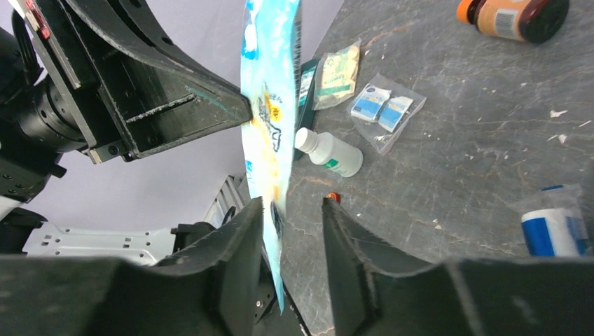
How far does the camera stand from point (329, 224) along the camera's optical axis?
12.1cm

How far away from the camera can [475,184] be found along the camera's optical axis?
294 millimetres

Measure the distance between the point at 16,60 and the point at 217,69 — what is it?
49.8 centimetres

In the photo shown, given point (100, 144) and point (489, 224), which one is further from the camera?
point (489, 224)

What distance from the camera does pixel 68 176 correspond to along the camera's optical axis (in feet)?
2.139

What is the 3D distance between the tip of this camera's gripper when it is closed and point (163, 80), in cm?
10.6

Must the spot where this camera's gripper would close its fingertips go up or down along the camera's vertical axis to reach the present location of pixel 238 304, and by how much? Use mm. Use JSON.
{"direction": "down", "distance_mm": 22}

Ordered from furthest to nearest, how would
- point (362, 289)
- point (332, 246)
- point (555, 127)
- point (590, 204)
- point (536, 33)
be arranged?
point (536, 33), point (555, 127), point (590, 204), point (332, 246), point (362, 289)

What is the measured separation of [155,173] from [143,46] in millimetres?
613

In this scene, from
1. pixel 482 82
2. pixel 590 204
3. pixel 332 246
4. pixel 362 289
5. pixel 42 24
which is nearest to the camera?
pixel 362 289

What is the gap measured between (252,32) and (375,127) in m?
0.316

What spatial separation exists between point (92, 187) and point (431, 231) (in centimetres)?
70.5

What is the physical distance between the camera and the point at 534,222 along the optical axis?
8.78 inches

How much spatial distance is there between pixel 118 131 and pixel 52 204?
0.643 m

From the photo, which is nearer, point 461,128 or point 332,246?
point 332,246

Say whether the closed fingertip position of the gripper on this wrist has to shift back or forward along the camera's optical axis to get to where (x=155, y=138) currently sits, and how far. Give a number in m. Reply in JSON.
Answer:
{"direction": "forward", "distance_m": 0.044}

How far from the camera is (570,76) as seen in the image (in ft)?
0.866

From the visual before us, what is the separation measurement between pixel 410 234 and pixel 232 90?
257mm

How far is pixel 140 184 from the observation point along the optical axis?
72.2 cm

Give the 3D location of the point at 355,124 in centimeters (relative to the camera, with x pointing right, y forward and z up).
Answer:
(9.4, 47.3, 7.0)

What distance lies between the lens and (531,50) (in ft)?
0.979

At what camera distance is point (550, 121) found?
0.263 meters

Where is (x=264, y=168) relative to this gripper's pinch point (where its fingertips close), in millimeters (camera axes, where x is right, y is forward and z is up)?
(-14, 3, 17)

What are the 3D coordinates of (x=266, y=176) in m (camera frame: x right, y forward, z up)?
(-0.014, 0.147, -0.004)

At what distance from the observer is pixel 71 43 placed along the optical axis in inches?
6.65

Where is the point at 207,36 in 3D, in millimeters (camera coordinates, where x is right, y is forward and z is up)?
(-188, 645, 285)

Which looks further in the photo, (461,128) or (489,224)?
(461,128)
